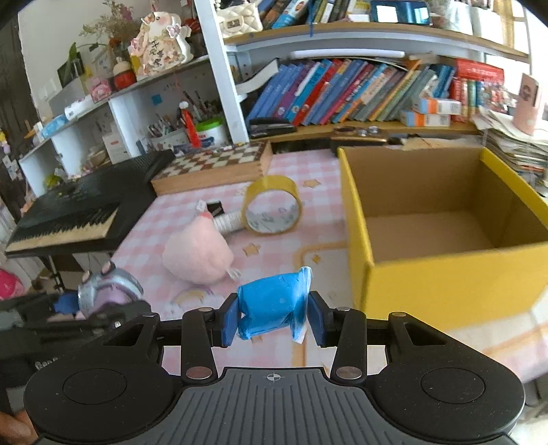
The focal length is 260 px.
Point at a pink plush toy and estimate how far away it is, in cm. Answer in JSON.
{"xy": [197, 254], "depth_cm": 29.7}
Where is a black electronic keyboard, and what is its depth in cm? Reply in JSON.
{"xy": [90, 214], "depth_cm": 59.6}
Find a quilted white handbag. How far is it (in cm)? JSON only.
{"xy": [240, 19], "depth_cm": 44.3}
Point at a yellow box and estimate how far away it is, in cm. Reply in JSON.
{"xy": [448, 232], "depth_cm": 32.0}
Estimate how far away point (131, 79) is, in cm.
58.6
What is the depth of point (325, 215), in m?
0.410
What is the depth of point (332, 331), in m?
0.093
